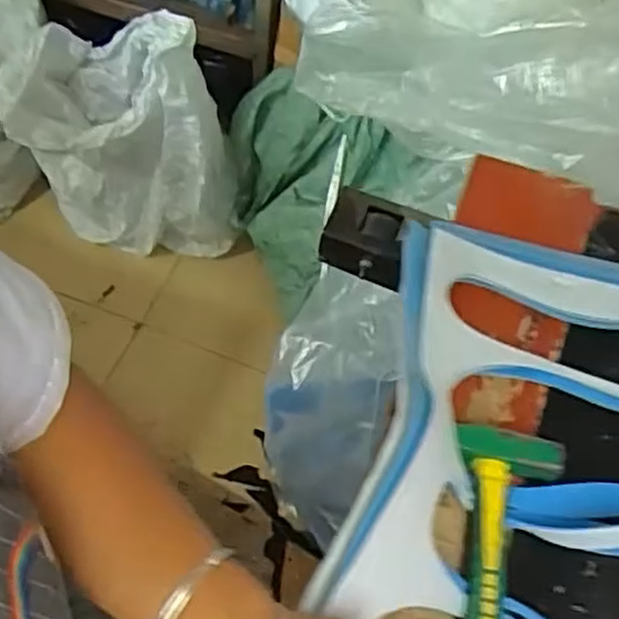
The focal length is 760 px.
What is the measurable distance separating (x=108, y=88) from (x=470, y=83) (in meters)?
1.050

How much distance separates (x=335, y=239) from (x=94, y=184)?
1.086 meters

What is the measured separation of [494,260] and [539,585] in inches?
9.65

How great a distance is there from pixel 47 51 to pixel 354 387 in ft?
3.052

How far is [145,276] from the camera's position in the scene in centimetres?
173.4

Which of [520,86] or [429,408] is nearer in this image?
[429,408]

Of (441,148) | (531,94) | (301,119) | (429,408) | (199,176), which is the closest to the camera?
(429,408)

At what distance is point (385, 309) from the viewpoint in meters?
0.921

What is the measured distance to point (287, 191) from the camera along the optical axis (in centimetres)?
151.2

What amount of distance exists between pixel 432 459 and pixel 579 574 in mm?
147

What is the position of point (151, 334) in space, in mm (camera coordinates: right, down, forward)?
(-358, 57, 1692)

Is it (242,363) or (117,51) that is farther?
(242,363)

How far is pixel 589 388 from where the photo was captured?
0.572 m

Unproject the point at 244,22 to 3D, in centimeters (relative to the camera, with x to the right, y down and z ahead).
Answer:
(-13.9, -61.6, 161.5)

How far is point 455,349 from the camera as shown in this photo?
55.0 cm

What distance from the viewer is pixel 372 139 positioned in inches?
54.38

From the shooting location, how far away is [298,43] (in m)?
1.363

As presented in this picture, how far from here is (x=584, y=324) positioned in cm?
61.9

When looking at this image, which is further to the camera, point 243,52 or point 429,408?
point 243,52

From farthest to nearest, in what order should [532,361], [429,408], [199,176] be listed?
[199,176] → [532,361] → [429,408]

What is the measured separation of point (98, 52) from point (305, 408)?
0.897 m

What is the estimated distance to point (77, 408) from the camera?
39.9 cm

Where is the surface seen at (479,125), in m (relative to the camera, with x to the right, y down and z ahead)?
(0.171, -0.185, 0.768)
